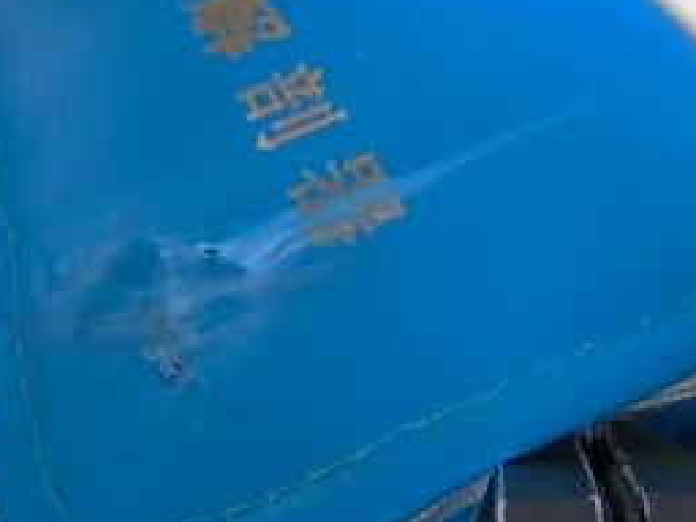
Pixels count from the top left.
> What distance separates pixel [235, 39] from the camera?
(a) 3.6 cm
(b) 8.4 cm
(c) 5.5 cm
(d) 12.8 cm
d
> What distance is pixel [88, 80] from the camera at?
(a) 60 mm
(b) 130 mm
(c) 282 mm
b
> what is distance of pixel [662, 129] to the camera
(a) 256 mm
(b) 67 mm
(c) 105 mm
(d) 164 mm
c
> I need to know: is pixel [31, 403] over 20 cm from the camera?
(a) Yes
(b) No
b
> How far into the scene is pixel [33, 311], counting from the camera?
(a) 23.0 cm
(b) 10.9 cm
b
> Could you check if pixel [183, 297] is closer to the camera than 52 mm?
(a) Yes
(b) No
b
